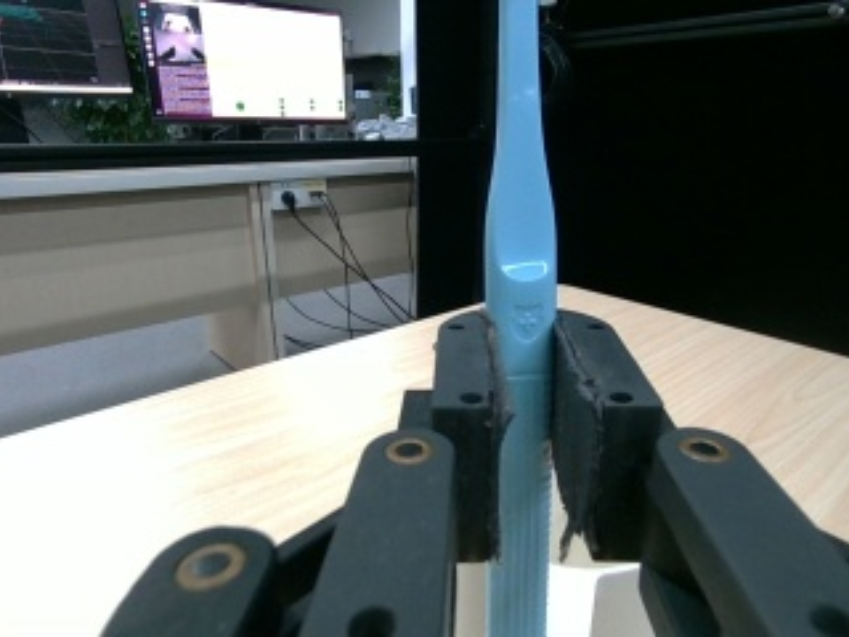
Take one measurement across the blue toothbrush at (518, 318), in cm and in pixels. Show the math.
Actual size ≈ 1.0 cm
Edges: (492, 318), (553, 318)
Size in the image = 553 − 492 = 61 px
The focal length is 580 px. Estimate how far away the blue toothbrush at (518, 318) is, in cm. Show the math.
Depth = focal length × actual size / size in the image = 580 × 1.0 / 61 = 9.5 cm
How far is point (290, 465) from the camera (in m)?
0.35
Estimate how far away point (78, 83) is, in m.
1.46
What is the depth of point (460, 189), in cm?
139.9
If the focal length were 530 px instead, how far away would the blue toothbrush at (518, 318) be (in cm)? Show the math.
Depth = focal length × actual size / size in the image = 530 × 1.0 / 61 = 8.7 cm
